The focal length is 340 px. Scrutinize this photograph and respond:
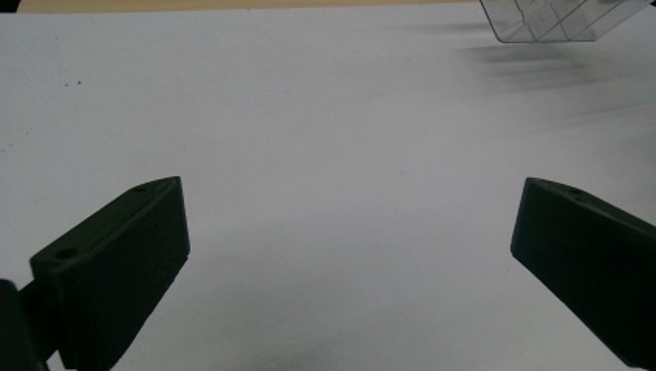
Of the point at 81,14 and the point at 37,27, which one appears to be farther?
the point at 81,14

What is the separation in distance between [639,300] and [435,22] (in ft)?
1.184

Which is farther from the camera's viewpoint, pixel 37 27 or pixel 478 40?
pixel 478 40

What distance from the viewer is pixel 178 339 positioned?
0.137m

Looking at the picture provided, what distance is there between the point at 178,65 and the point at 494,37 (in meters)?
0.316

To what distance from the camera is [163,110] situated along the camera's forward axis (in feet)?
0.719

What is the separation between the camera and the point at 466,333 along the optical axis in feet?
0.508

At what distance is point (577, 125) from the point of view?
0.275 meters

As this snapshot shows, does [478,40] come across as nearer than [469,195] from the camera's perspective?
No

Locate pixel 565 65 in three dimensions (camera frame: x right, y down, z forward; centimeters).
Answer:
(24.3, -12.3, 34.1)

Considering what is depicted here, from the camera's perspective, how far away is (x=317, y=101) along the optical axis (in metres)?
0.248

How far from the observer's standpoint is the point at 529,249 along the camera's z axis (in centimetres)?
9.1

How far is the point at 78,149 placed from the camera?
190 mm

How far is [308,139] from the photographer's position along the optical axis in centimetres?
22.1

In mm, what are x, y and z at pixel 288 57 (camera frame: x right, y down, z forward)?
(-33, -106, 278)

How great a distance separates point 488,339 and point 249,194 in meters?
0.139

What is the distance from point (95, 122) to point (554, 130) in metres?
0.330

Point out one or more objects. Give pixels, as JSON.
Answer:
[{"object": "clear plastic box", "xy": [559, 20]}]
